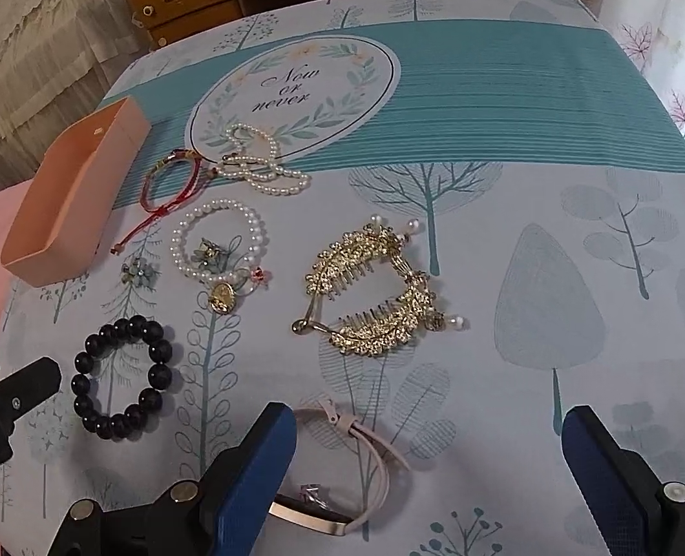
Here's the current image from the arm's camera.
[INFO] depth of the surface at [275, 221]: 26 centimetres
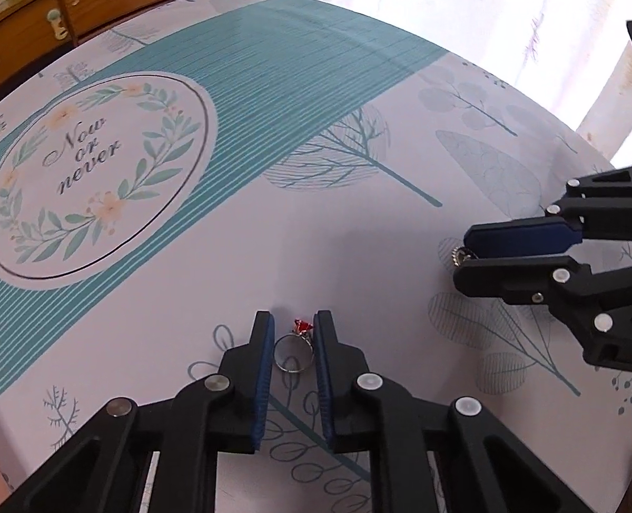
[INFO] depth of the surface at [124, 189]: 16 centimetres
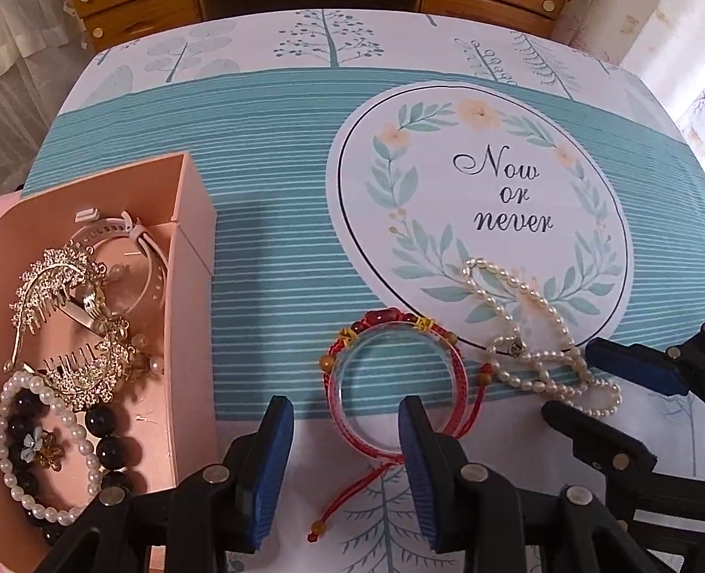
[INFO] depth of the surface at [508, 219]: 19 centimetres
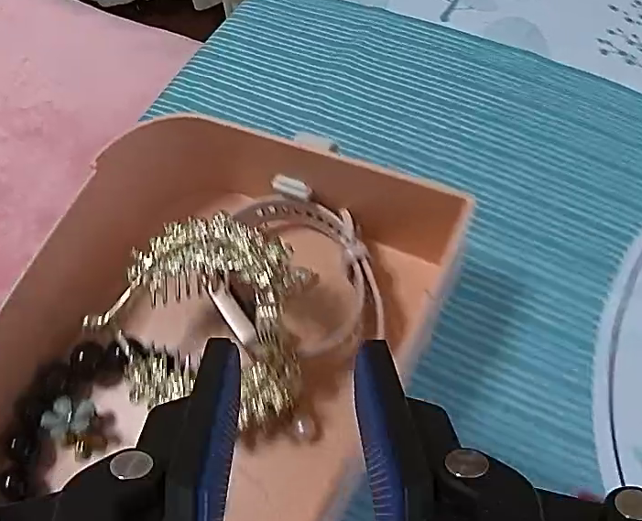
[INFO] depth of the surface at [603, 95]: 24 centimetres
